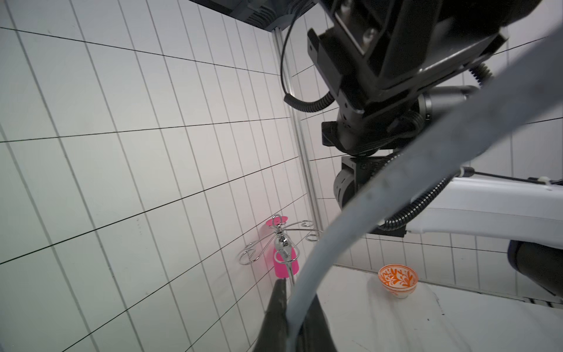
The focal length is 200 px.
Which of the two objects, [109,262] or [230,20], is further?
[230,20]

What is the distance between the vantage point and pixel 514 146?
49.9 cm

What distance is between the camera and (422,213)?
17.6cm

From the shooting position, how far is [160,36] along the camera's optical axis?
18.83 inches

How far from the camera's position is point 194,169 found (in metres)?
0.512

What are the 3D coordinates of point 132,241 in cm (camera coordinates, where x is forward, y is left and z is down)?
(40.2, 32.3, 12.3)

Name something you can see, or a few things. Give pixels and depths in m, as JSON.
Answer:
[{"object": "orange bowl", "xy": [398, 278], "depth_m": 0.647}]

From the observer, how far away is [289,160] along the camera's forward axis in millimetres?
823

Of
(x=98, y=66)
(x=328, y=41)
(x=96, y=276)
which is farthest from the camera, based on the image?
(x=98, y=66)

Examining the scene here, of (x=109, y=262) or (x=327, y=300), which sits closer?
(x=109, y=262)

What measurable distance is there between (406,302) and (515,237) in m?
0.513

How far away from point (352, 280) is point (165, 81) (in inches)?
31.85

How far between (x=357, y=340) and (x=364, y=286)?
0.186 metres

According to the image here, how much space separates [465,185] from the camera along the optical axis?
0.574ft

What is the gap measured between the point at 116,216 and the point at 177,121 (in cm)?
23.7

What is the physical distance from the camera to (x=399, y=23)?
0.237ft

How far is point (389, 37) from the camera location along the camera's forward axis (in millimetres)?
78

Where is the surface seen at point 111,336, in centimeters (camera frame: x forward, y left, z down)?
(36.3, 33.2, 27.5)
